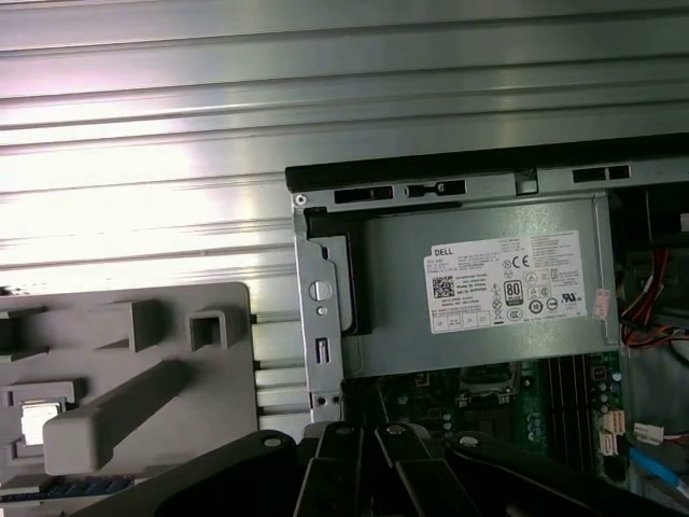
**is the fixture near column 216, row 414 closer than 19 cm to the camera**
no

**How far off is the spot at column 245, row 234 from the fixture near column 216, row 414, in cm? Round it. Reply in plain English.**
The segment joining the fixture near column 216, row 414 and the spot at column 245, row 234 has a length of 15 cm.

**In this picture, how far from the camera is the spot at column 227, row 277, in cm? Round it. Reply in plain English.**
The spot at column 227, row 277 has a depth from the camera of 36 cm.

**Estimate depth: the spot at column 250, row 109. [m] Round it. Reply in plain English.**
In camera coordinates, the spot at column 250, row 109 has a depth of 0.36 m.

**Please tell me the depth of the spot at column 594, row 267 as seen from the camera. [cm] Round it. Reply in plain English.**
The camera sees the spot at column 594, row 267 at a depth of 21 cm.

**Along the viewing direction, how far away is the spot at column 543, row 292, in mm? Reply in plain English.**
The distance from the camera to the spot at column 543, row 292 is 208 mm.

